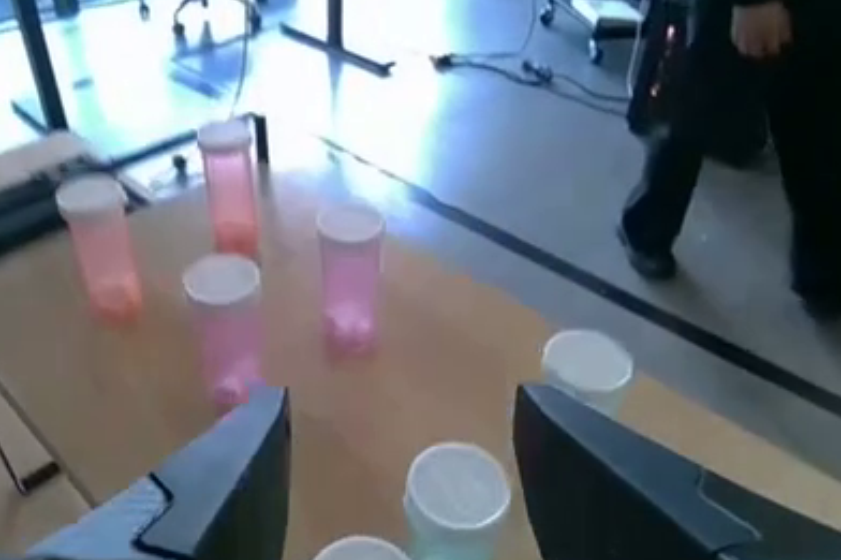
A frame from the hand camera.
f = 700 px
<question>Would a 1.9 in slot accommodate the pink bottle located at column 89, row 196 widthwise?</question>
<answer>Yes.</answer>
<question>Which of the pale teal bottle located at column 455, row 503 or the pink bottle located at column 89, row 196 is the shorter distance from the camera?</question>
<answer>The pale teal bottle.</answer>
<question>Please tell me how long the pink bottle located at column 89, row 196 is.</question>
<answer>2.7 in.</answer>
